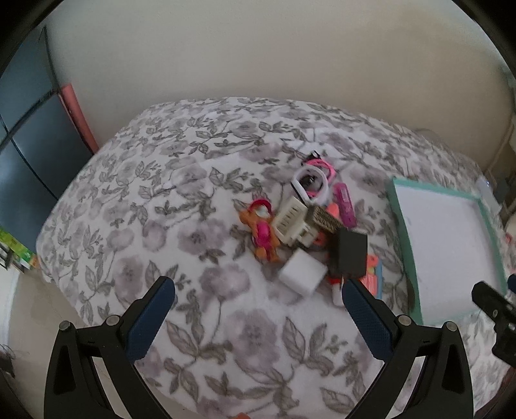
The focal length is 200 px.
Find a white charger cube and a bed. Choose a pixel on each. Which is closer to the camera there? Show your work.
White charger cube: at (302, 276), depth ≈ 20.5 cm
Bed: at (161, 209), depth ≈ 30.7 cm
Comparison: 20.5 < 30.7
Closer: white charger cube
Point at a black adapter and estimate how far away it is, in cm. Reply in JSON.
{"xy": [349, 253], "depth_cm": 18.9}
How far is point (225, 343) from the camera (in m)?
0.19
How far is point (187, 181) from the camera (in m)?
0.33
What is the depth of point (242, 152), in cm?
34.2
